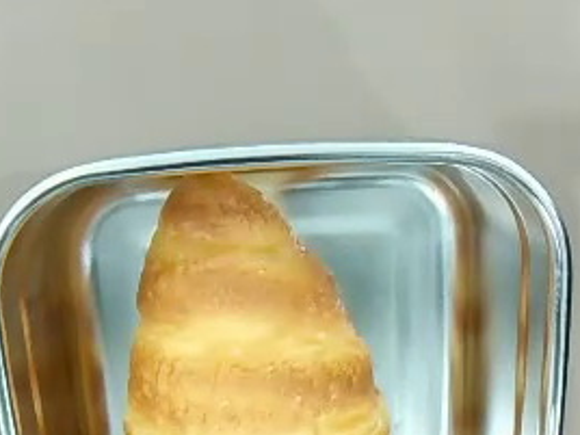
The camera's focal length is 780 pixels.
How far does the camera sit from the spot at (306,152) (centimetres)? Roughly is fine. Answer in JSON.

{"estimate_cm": 16}

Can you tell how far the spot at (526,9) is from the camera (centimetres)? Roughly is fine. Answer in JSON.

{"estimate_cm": 21}

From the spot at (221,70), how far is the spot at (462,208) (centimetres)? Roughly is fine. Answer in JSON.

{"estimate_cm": 7}

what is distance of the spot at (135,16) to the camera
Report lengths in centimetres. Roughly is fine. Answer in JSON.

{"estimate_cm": 20}

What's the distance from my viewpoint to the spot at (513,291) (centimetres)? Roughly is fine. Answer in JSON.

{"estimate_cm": 18}

